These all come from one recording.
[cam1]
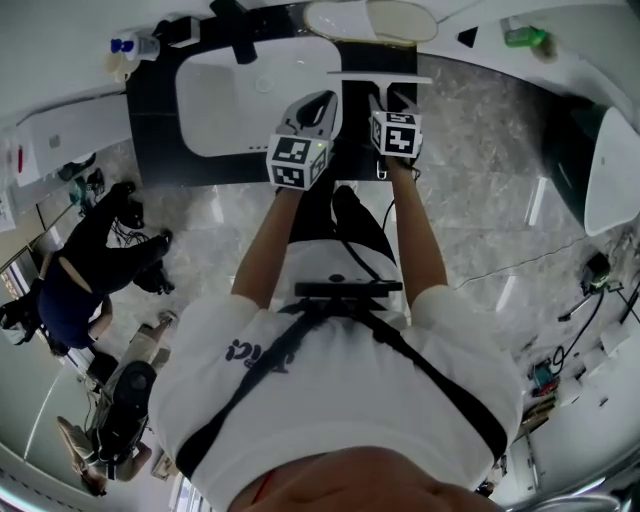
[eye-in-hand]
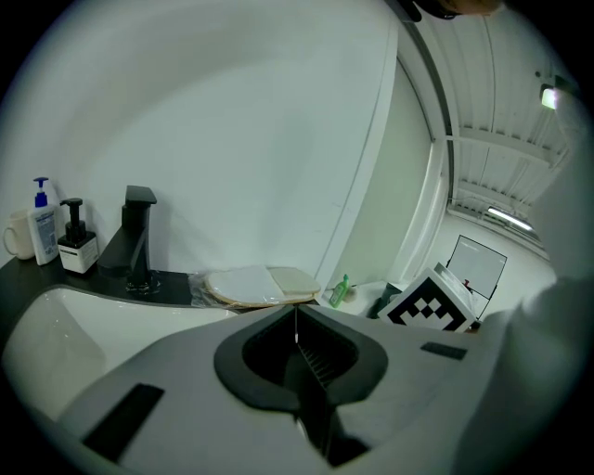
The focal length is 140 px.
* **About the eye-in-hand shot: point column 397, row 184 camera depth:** 939 millimetres.
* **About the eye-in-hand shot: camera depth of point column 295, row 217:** 385 millimetres.
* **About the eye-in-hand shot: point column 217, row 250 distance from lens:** 308 millimetres.
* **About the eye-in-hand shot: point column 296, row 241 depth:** 417 millimetres.
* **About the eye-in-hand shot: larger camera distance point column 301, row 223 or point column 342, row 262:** Point column 342, row 262.
